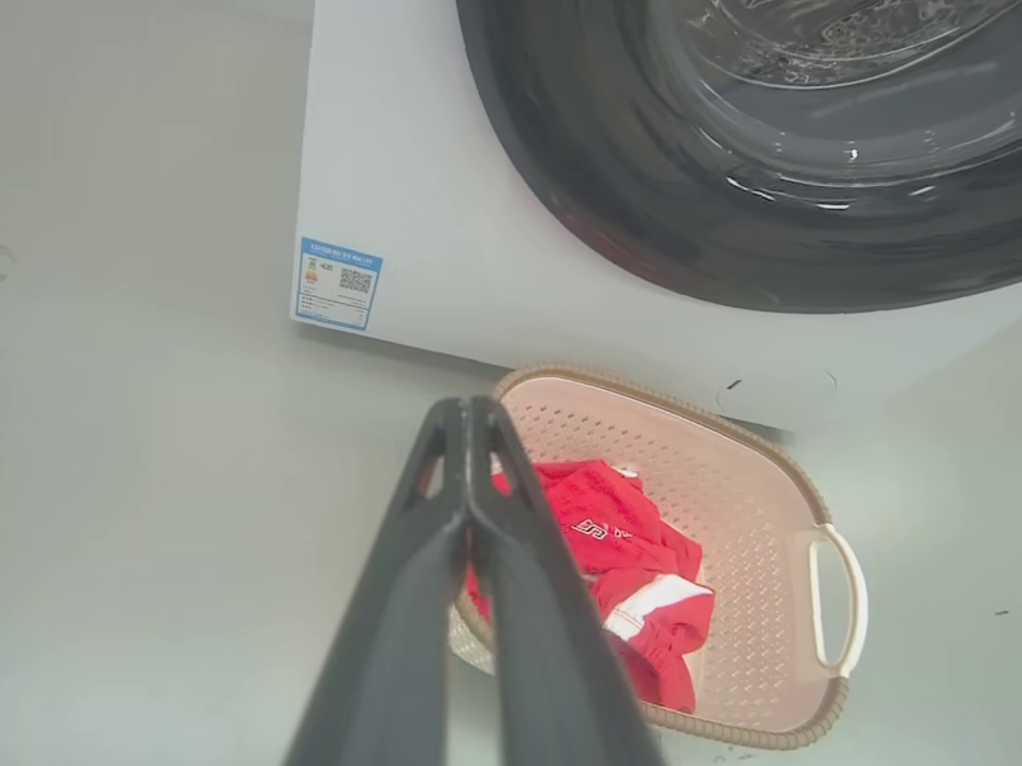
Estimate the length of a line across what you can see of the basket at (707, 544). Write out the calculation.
Physical span ~ 27.2 cm
Edge pixels: (634, 386), (800, 746)
Span in pixels = sqrt((800 - 634)**2 + (746 - 386)**2) = 396 px
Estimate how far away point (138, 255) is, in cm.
62.8
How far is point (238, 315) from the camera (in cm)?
62.3
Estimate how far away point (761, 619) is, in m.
0.51
